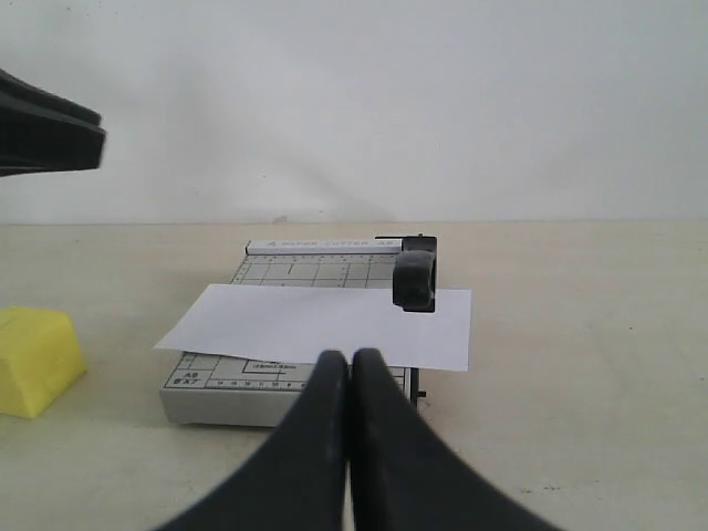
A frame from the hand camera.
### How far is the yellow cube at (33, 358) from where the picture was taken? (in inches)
16.7 inches

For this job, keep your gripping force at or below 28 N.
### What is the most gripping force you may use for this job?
28 N

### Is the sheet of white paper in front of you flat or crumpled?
The sheet of paper is flat.

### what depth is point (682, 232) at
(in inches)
24.5 inches

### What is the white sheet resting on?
A grey board with grid lines

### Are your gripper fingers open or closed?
Closed, or nearly so

